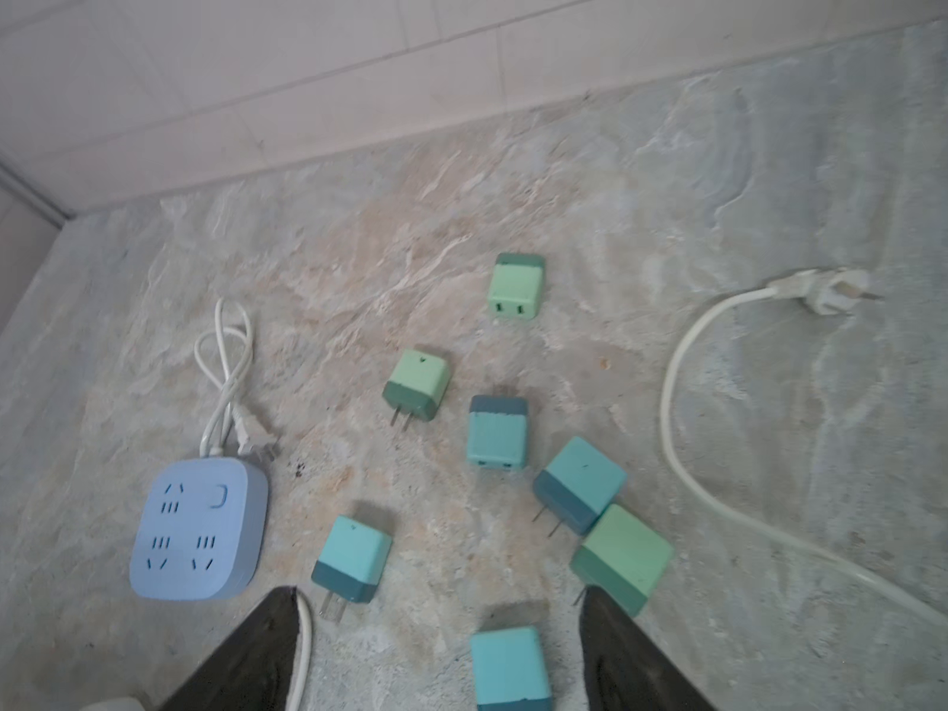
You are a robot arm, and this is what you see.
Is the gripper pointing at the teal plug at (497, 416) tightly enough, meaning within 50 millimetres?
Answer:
No
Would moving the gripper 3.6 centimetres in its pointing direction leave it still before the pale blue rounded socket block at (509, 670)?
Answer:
Yes
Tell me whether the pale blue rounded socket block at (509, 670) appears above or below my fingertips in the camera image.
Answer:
In the camera image, the pale blue rounded socket block at (509, 670) is below the fingertips.
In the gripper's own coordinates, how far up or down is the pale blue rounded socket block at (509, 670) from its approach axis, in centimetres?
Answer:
It's 14.7 centimetres down in the gripper's frame.
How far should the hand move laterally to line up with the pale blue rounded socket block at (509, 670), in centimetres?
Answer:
From here, 4.8 centimetres to the right.
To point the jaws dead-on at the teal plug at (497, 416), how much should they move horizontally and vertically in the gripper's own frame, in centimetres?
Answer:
Move the gripper 5.3 centimetres to the right and 6.1 centimetres down.
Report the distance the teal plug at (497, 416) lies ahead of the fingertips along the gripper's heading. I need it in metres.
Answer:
Roughly 0.182 metres.
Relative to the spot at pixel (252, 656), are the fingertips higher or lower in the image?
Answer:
The fingertips are higher in the image.
